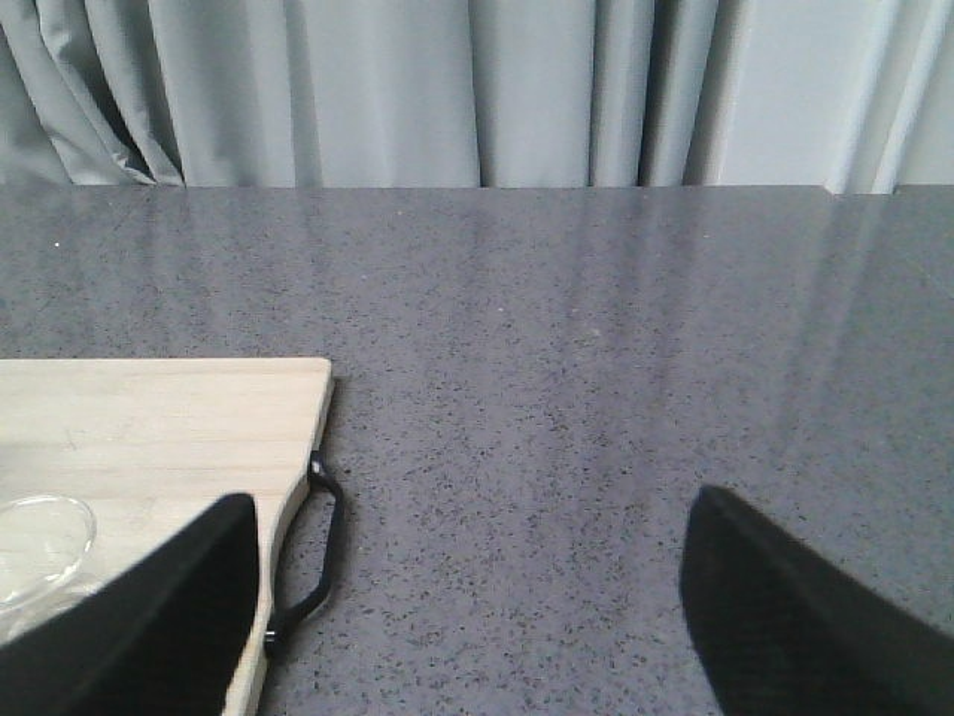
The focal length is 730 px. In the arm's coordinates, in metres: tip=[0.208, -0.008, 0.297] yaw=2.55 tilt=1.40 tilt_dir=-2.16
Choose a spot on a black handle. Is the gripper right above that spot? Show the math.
Black handle: pixel (283, 622)
Going straight down, the gripper lands: below the image
Error right in the image ≈ -0.087 m
Error up in the image ≈ 0.117 m
Image right, in the arm's axes = (cos(yaw), sin(yaw)) = (cos(2.55), sin(2.55)) = (-0.830, 0.558)
Image up, in the arm's axes = (-sin(yaw), cos(yaw)) = (-0.558, -0.830)
Move = error right * image right + error up * image up = -0.087 * (-0.830, 0.558) + 0.117 * (-0.558, -0.830) = (0.007, -0.146) m
Goal = tip + move = (0.208, -0.008) + (0.007, -0.146) = (0.215, -0.154) m
Length of the move = sqrt(0.007^2 + (-0.146)^2) = 0.146 m
Lined up (within 0.02 m)? 0.146 >= 0.02, so no
